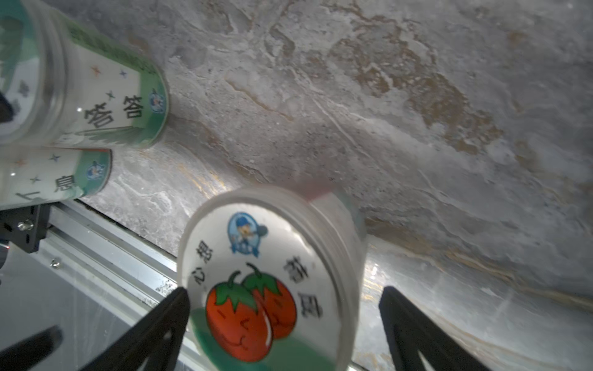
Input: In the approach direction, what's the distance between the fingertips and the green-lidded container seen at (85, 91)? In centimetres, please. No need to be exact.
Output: The remaining forward travel before the fingers are even with the green-lidded container seen at (85, 91) is 7 centimetres.
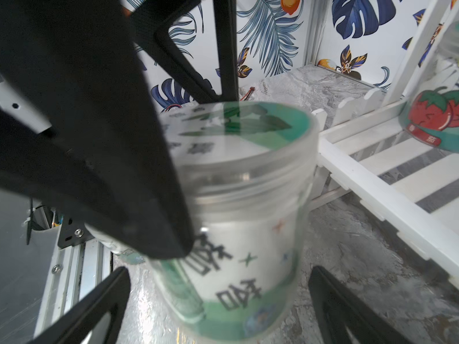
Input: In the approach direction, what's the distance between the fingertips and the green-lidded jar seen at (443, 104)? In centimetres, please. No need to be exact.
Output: The remaining forward travel before the fingers are even with the green-lidded jar seen at (443, 104) is 12 centimetres.
